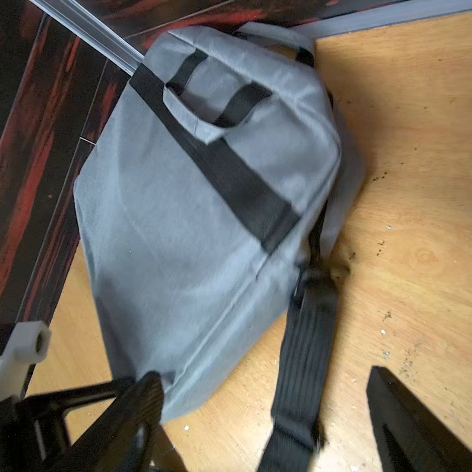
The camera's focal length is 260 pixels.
[request] How far ahead of the fingertips, in the direction they point, is the strap in inches? Format: JSON
[reply] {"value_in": 3.3}
[request] Is the strap on the left or right of the gripper as seen in the photo? Format: JSON
[reply] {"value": "right"}
